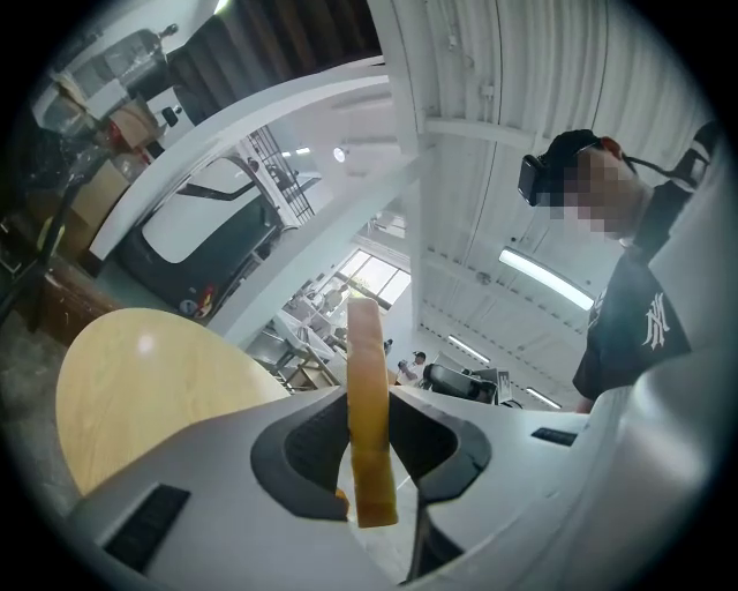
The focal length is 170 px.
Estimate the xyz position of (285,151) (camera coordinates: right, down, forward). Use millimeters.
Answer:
(-2768, -4862, 4593)

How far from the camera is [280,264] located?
968 millimetres

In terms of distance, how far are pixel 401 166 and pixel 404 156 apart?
0.252 metres

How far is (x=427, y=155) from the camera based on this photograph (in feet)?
4.475

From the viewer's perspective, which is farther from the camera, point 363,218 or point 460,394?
point 363,218

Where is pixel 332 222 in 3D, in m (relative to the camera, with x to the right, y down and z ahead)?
(-0.220, -0.465, 1.048)

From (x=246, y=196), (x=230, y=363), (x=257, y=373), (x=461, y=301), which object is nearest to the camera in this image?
(x=230, y=363)

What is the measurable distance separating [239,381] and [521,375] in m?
4.975

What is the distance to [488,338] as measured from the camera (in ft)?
11.083

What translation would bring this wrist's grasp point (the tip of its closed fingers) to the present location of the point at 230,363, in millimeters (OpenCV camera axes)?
(-390, 134, 286)

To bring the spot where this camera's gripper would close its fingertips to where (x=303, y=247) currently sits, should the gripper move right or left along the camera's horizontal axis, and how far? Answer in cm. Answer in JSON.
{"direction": "left", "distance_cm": 38.8}

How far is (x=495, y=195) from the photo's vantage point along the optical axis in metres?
1.343

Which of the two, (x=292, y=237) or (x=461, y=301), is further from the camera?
(x=461, y=301)

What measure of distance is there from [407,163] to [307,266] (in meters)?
1.201

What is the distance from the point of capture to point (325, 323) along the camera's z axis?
3115 mm

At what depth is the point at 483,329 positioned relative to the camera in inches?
128.73

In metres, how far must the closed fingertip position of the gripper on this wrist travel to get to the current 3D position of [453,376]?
0.202

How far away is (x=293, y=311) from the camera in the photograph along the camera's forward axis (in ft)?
9.336

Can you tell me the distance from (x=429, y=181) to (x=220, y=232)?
195.4 centimetres

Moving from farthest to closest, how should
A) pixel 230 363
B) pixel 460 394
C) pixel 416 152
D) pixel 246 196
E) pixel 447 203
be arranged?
pixel 447 203
pixel 416 152
pixel 246 196
pixel 230 363
pixel 460 394

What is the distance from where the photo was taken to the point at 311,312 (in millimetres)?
2831

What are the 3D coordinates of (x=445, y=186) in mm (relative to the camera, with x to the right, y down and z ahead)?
(856, -1198, 1642)

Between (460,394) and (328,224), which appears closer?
(460,394)

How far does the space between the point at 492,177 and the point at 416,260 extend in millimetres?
1613

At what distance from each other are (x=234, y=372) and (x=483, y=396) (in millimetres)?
572

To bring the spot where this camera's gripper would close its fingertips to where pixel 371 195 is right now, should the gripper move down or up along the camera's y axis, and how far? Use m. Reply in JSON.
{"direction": "up", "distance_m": 0.775}

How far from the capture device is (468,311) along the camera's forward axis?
3.177m
